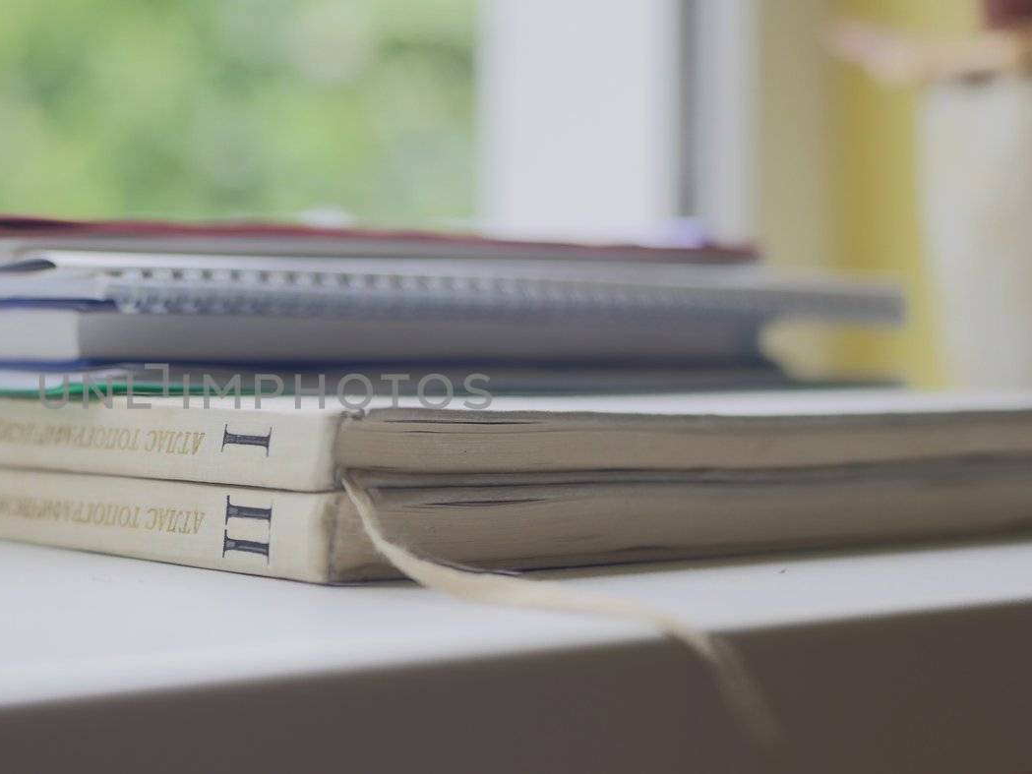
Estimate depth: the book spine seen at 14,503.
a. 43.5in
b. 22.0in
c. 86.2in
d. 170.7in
b. 22.0in
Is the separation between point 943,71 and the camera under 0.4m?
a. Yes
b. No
b. No
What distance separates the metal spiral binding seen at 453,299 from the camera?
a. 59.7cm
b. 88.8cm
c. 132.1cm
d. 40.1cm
a. 59.7cm
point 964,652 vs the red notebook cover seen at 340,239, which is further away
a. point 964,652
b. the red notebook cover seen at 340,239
b. the red notebook cover seen at 340,239
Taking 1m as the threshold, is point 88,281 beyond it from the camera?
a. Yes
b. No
b. No
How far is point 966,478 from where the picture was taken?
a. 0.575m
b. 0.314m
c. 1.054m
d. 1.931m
a. 0.575m
